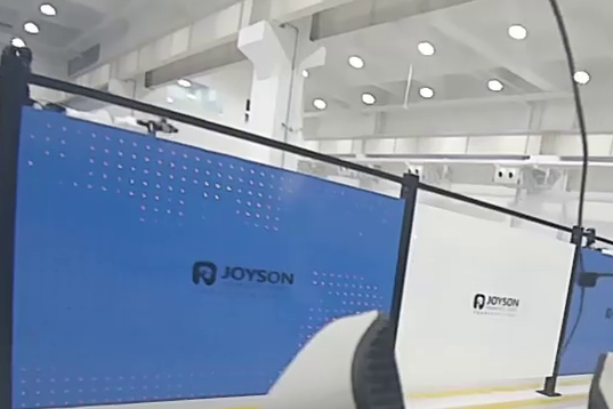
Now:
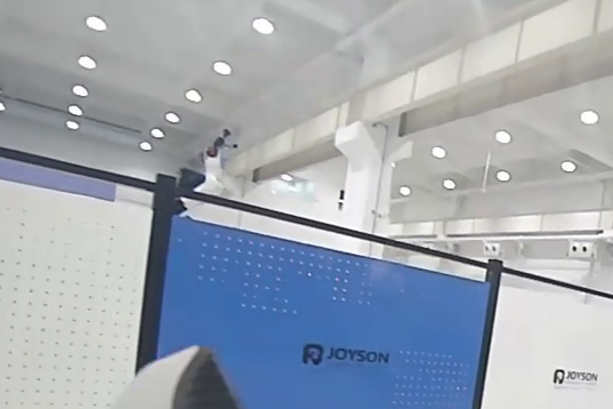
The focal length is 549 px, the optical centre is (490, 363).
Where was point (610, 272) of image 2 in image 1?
[535, 200]
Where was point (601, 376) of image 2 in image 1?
[522, 301]
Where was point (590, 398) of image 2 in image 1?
[511, 323]
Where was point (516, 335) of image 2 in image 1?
[435, 257]
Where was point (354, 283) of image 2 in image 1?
[260, 197]
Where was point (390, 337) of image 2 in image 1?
[299, 258]
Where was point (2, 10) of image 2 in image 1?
out of view
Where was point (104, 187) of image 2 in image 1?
out of view
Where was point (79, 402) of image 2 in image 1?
out of view
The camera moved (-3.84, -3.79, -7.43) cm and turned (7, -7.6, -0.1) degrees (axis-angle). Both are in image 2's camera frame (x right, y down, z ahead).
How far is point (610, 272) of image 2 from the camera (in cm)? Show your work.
Same point in image 1: (535, 200)
Lens distortion: small
Without the rotation = (535, 200) rotated by (-7, 7.6, 0.1) degrees = (608, 269)
Parallax in y = 269 − 272 = -3 px, too small to triangulate
Depth ≈ 630.3 cm
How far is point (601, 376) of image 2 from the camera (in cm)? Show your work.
Same point in image 1: (522, 301)
Lens distortion: small
Without the rotation = (522, 301) rotated by (-7, 7.6, 0.1) degrees = (596, 368)
Parallax in y = 368 − 376 = -8 px, too small to triangulate
Depth ≈ 336.5 cm
